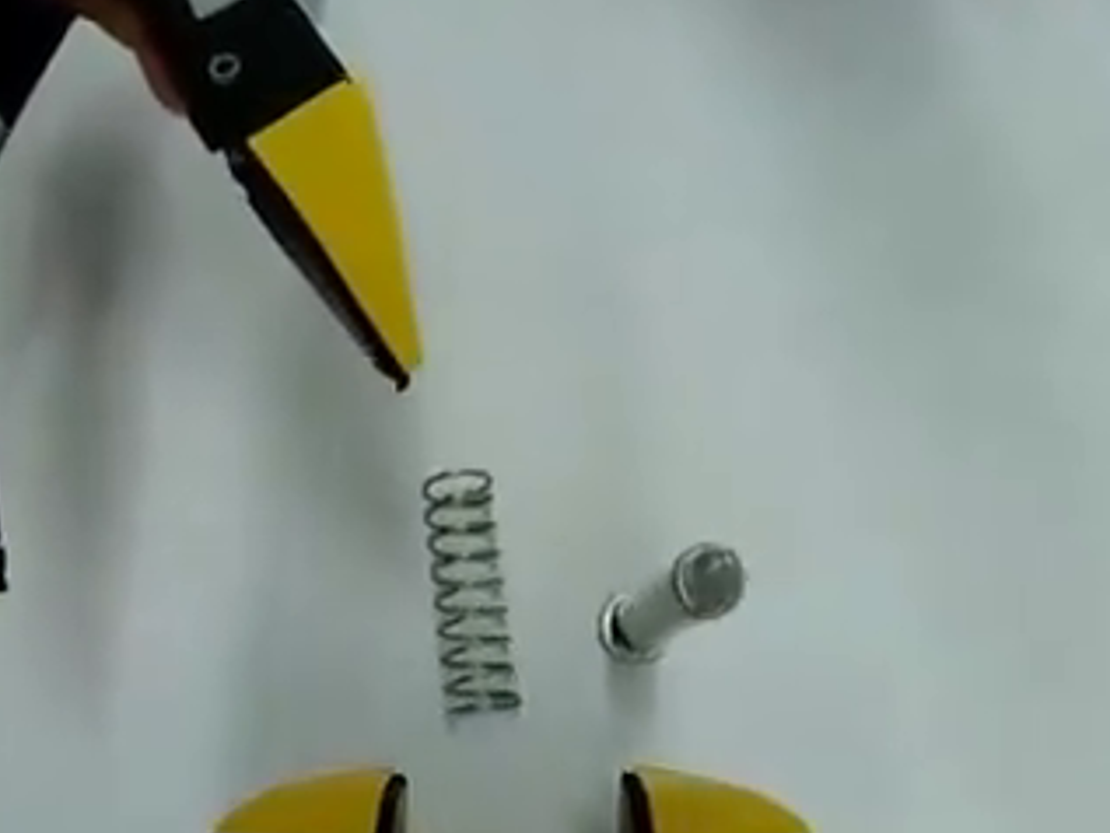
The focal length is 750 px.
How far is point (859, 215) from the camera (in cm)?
20.6
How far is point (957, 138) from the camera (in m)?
0.23
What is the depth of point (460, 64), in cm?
22.5
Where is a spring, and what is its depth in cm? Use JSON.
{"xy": [467, 593], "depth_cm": 16.2}
